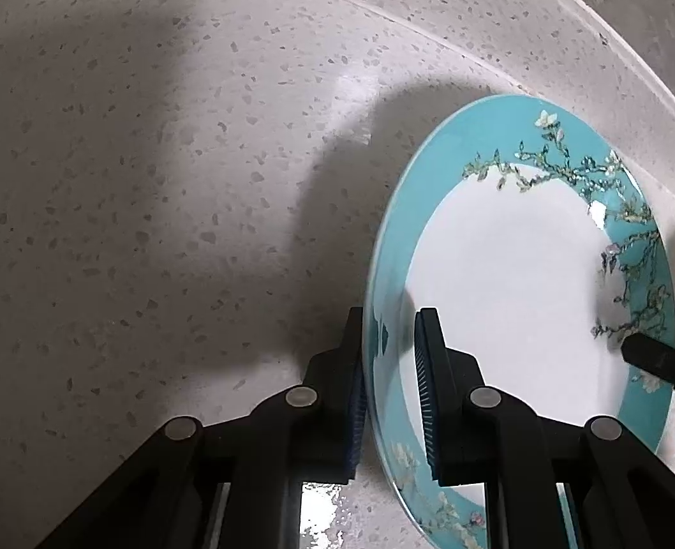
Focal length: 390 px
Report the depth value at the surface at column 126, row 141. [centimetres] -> 11.7 centimetres from the camera.
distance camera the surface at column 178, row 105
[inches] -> Roughly 4.9 inches.
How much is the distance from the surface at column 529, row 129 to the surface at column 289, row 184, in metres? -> That's roughly 0.111 metres.
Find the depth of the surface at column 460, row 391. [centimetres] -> Roughly 8.6 centimetres from the viewpoint.
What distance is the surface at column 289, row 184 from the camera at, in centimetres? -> Around 13.9 centimetres.
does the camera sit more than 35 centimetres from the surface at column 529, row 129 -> nope
